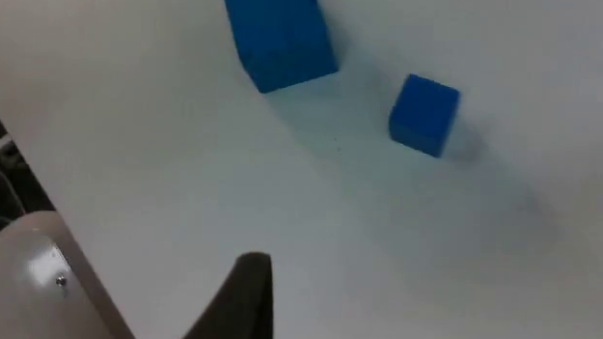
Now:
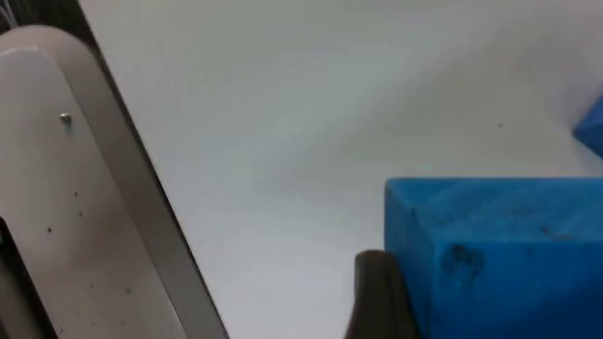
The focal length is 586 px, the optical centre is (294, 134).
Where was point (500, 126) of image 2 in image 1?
[323, 140]
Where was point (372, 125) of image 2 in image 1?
[233, 167]
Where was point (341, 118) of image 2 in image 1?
[209, 169]
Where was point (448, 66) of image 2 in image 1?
[275, 110]
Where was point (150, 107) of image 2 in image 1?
[71, 203]
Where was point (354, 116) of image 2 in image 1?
[218, 165]
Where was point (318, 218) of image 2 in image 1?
[209, 248]
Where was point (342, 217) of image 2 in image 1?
[227, 242]
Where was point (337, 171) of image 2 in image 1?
[215, 208]
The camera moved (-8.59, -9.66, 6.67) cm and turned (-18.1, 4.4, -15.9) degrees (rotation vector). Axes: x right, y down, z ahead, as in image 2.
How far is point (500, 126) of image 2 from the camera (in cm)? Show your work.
Match in image 1: (323, 140)
Lens distortion: small
With the camera's turn undone = (323, 140) rotated by (18.1, -4.4, 15.9) degrees = (302, -47)
Parallax in x = 302 - 500 = -198 px
Pixels from centre = 302 - 294 = 8 px
Depth = (focal length * move right - pixels from centre * move ahead) / parallax = (586 * (-8.59) - 8 * 6.67) / (-198) = (-5033.74 - 53.36) / (-198) = -5087.1 / (-198) = 25.7 cm
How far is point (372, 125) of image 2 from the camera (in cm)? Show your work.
Match in image 1: (233, 167)
Lens distortion: small
With the camera's turn undone = (233, 167) rotated by (18.1, -4.4, 15.9) degrees = (204, -46)
Parallax in y = -46 - 125 = -171 px
Pixels from centre = -46 - 134 = -180 px
Depth = (focal length * move down - pixels from centre * move ahead) / parallax = (586 * (-9.66) - (-180) * 6.67) / (-171) = (-5660.76 - (-1200.6)) / (-171) = -4460.16 / (-171) = 26.1 cm
